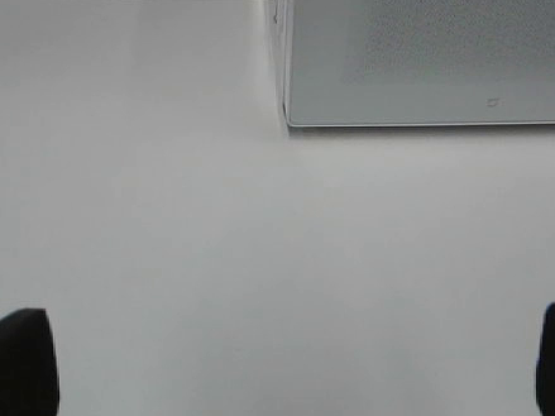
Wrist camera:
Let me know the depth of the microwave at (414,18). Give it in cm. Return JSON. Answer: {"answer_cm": 43.4}
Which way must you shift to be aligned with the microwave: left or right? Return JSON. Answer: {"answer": "right"}
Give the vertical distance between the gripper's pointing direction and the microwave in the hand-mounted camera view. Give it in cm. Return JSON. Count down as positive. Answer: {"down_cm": -3.0}
